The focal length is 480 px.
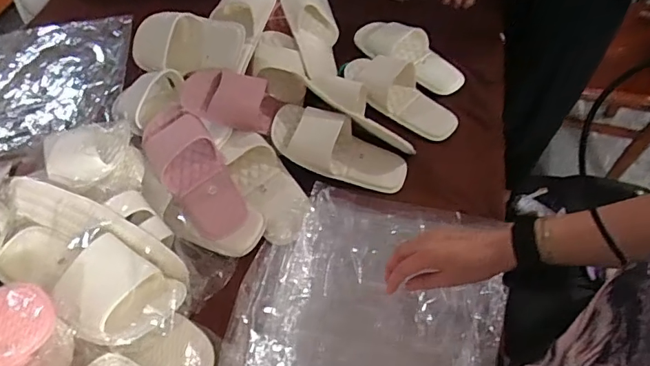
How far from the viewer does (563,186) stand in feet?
3.733

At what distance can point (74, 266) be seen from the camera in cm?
57.7

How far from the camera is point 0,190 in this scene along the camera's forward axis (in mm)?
687

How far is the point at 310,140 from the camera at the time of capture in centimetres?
75.7

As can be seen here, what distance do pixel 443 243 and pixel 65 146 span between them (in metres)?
0.521

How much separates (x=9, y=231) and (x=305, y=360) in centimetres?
44.5

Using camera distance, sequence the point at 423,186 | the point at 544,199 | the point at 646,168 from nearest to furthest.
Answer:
the point at 423,186 → the point at 544,199 → the point at 646,168

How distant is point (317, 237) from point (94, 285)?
289mm

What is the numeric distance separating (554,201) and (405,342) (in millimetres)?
661

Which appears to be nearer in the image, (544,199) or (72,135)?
(72,135)

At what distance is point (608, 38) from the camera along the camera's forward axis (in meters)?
1.173

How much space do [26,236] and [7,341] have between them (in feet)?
0.662

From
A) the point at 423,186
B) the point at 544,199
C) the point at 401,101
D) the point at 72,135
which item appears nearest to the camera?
the point at 72,135

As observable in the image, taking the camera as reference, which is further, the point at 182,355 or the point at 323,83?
the point at 323,83

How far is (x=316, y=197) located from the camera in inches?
28.62

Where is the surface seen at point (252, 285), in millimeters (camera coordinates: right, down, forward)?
(-98, 139, 650)

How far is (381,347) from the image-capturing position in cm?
61.2

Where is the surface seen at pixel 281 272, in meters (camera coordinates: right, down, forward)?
(-0.061, 0.126, 0.672)

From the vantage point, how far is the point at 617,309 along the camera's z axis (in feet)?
1.033

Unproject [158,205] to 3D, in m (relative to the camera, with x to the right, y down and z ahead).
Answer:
(-0.242, 0.032, 0.696)

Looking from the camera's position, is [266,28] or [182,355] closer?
[182,355]

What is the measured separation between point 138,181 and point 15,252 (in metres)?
0.180

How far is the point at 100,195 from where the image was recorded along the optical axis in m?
0.660
